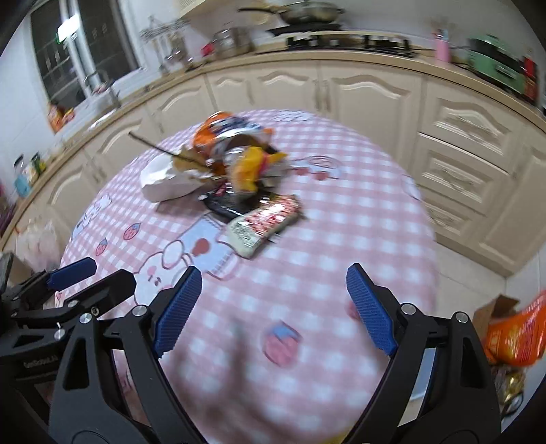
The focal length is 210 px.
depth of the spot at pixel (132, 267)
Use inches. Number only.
7.5

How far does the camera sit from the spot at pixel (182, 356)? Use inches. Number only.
4.8

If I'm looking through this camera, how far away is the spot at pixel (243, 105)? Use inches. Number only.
42.8

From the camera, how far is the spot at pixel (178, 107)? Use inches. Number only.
41.9

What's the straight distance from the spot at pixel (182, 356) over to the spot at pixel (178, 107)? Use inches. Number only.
50.9

